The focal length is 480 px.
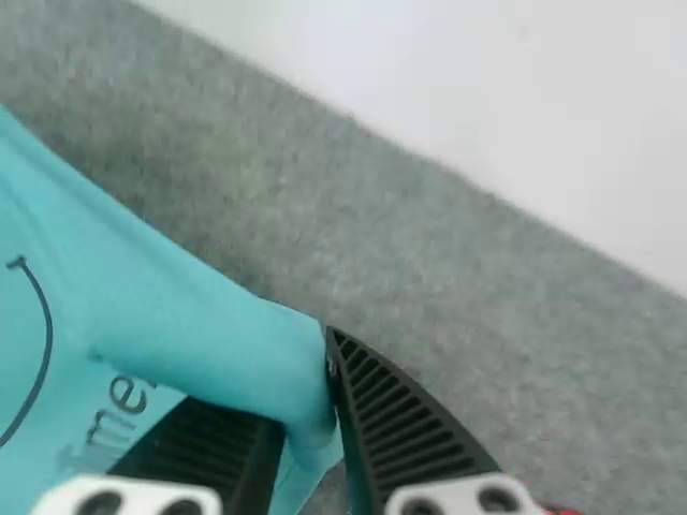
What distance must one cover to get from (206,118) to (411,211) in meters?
0.17

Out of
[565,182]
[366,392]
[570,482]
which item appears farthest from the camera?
[565,182]

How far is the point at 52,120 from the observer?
0.990ft

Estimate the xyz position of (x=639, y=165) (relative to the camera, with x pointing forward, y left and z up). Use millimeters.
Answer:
(395, -232, 75)

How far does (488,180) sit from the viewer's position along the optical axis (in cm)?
43.7

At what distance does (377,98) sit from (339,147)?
0.178ft

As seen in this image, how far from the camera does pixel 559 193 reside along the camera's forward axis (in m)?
0.43

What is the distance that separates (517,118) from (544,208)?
3.91 inches

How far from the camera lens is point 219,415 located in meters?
0.10

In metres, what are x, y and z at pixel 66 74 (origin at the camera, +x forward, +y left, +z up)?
(0.322, 0.191, 0.122)

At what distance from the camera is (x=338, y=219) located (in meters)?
0.35

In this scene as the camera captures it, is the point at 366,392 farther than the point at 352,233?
No

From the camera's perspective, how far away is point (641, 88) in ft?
1.15

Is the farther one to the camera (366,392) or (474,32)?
(474,32)

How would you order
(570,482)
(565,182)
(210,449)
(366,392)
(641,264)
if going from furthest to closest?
(641,264), (565,182), (570,482), (366,392), (210,449)

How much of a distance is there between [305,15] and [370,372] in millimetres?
333

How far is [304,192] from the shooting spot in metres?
0.35

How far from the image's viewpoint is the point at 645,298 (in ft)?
1.49

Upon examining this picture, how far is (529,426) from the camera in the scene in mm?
330

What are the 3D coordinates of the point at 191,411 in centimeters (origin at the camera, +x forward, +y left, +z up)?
(9.7, 3.2, -3.1)

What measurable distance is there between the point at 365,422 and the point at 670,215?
1.413 ft

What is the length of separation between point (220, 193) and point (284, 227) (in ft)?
0.16
